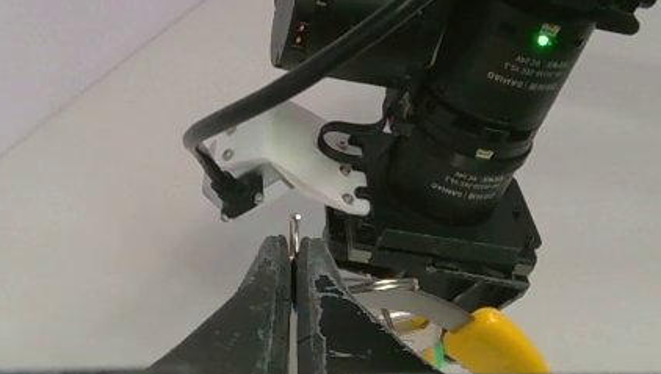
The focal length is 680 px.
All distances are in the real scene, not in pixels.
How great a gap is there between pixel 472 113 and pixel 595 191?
0.25m

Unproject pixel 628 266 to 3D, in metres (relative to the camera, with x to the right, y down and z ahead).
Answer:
(0.182, 0.049, 0.420)

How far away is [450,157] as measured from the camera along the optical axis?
10.91 inches

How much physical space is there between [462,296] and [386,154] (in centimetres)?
8.6

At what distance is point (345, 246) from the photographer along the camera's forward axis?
0.985 ft

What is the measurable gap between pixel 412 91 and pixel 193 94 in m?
0.44

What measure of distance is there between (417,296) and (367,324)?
241 millimetres

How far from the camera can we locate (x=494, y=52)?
0.803ft

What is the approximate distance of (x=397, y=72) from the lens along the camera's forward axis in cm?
25.6

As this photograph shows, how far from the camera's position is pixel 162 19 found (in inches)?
30.54

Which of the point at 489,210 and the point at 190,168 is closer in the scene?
the point at 489,210

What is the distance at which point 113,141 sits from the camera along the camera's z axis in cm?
64.3

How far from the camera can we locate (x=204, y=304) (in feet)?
1.55

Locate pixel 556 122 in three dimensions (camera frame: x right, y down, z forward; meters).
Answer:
(0.174, -0.050, 0.528)

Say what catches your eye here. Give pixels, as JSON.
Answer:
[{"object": "yellow key", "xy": [489, 341]}, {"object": "thin grey keyring", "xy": [293, 221]}]

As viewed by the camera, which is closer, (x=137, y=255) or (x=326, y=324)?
(x=326, y=324)

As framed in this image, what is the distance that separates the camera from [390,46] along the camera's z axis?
0.24m

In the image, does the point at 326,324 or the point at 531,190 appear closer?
the point at 326,324
